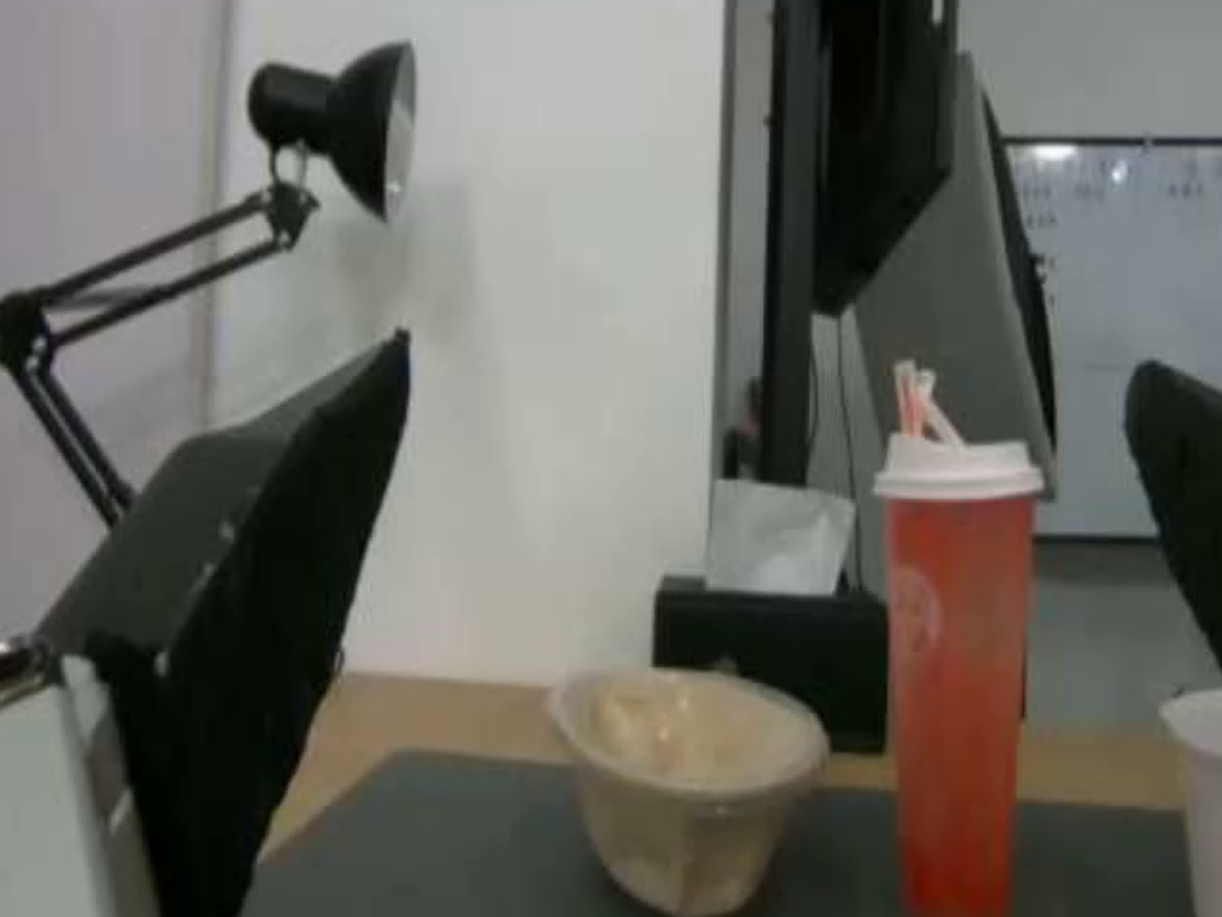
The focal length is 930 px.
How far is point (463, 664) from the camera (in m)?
0.95
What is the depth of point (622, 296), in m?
0.96
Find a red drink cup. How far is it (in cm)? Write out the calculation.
Position in the image: (958, 658)
Edges: (888, 643), (1026, 654)
Size in pixels = sqrt((1026 - 888)**2 + (654 - 643)**2) = 138 px
Actual size ~ 7.1 cm
Depth = focal length * actual size / size in pixels = 930 * 7.1 / 138 = 47.8 cm
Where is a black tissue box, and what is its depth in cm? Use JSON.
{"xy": [772, 643], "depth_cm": 79.3}
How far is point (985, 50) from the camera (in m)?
3.08
